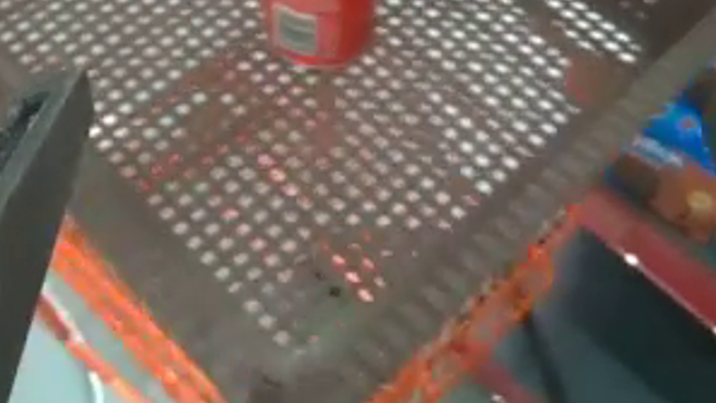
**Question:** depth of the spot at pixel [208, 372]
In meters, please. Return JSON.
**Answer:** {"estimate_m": 0.270}

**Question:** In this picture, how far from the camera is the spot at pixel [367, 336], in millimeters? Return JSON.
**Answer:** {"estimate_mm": 282}

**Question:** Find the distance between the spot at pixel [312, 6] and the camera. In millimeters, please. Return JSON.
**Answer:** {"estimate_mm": 342}

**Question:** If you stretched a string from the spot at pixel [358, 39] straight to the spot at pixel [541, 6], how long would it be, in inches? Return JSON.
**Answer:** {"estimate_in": 4.7}

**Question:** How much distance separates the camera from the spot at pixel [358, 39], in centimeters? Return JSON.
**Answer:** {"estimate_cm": 36.8}

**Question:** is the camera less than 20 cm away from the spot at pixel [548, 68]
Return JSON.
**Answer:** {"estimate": false}

